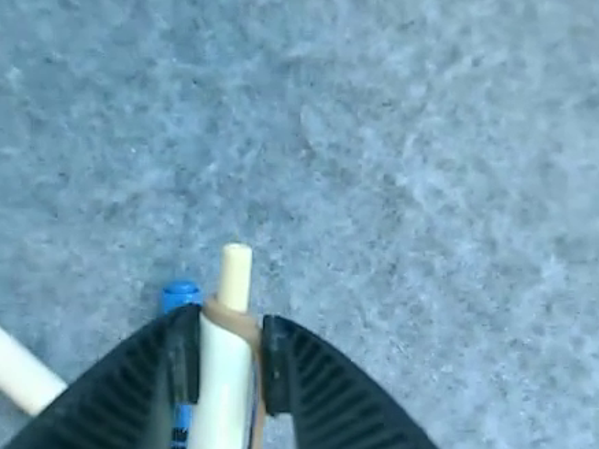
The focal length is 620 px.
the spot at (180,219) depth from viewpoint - 18 centimetres
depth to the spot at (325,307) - 18 centimetres
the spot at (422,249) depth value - 18 centimetres
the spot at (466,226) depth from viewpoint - 18 centimetres
